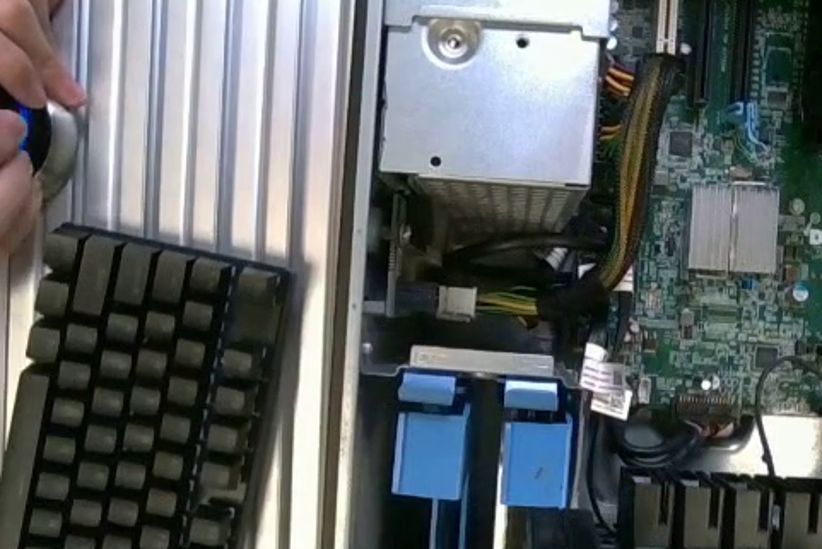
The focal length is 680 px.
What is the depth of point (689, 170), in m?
0.344
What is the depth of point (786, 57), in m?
0.343
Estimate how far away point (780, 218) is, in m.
0.345
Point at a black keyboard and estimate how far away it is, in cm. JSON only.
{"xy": [144, 387], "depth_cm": 33.5}
